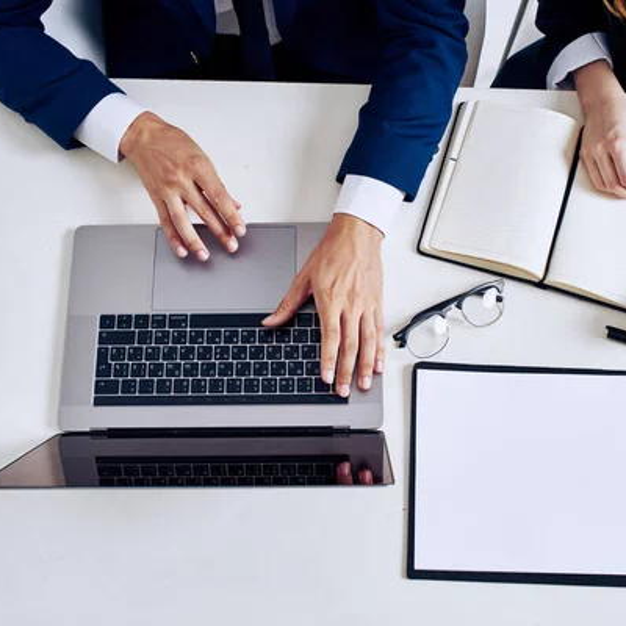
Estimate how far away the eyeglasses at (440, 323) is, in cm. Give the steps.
Edges: (395, 345), (504, 286)
True span ≈ 15.8 cm
Span in the image = √((504 − 395)² + (345 − 286)²) = 124 px
Focal length ≈ 640 px
Depth = focal length × true span / span in the image = 640 × 15.8 / 124 = 81.5 cm
